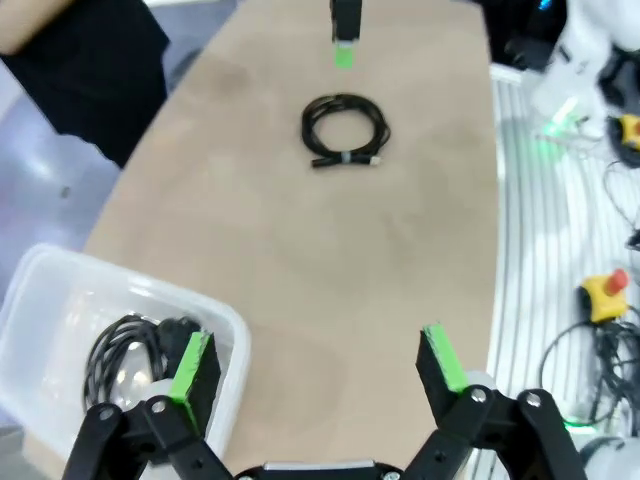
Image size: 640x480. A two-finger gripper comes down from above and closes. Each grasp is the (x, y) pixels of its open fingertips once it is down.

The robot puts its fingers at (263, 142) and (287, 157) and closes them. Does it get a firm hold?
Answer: No

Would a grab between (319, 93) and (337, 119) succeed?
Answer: Yes

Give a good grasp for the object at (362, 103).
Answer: [[367, 130], [395, 131]]

